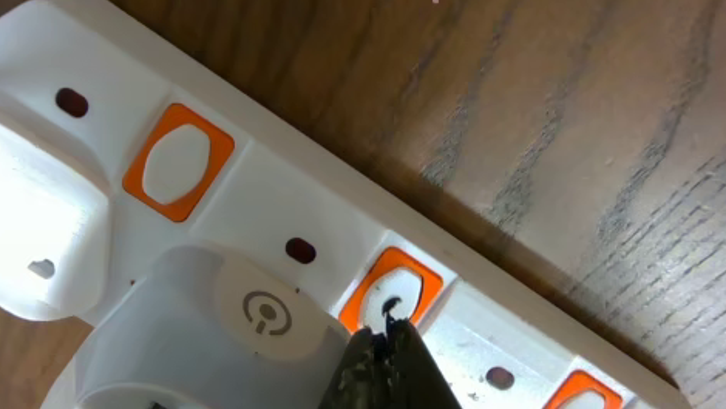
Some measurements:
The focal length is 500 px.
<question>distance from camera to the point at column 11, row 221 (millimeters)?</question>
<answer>108 millimeters</answer>
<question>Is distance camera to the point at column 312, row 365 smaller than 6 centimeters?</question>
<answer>no</answer>
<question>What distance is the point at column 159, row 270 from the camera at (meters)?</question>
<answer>0.088 meters</answer>
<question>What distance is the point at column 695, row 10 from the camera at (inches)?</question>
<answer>3.9 inches</answer>
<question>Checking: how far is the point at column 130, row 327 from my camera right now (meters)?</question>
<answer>0.084 meters</answer>
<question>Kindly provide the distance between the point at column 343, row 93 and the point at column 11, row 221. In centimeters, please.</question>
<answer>7.8 centimeters</answer>
